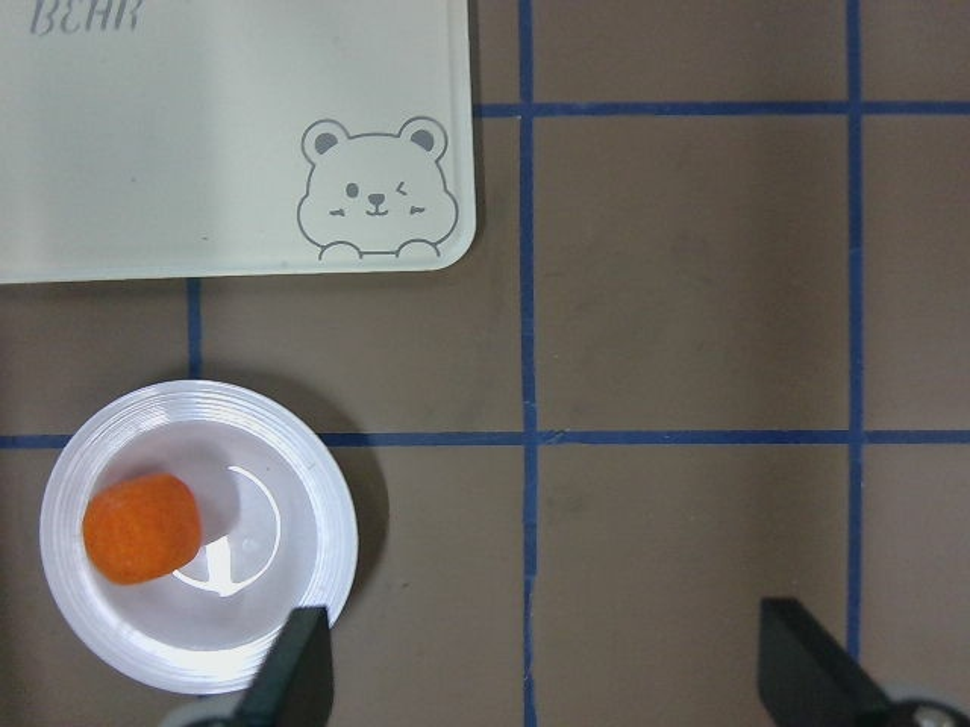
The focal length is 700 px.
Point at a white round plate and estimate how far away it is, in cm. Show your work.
Position in the image: (193, 629)
Endpoints: (69, 623), (320, 441)
Apparent size = sqrt((320 - 69)^2 + (623 - 441)^2) = 310 px
Real size: about 22.2 cm
Depth = focal length * real size / apparent size = 700 * 22.2 / 310 = 50.1 cm
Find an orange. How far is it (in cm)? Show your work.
Position in the image: (143, 526)
Endpoints: (130, 481), (154, 578)
Apparent size = sqrt((154 - 130)^2 + (578 - 481)^2) = 100 px
Real size: about 6.6 cm
Depth = focal length * real size / apparent size = 700 * 6.6 / 100 = 46.2 cm
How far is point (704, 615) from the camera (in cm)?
52.3
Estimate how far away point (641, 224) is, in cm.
51.2
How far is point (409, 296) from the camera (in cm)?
51.5
